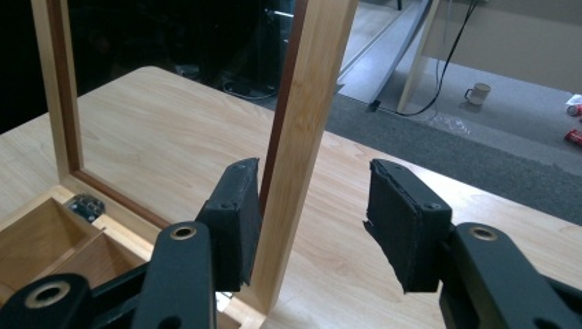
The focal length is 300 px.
Prompt: The small silver hinge less wide than 4cm? Return a boolean.
Response: True

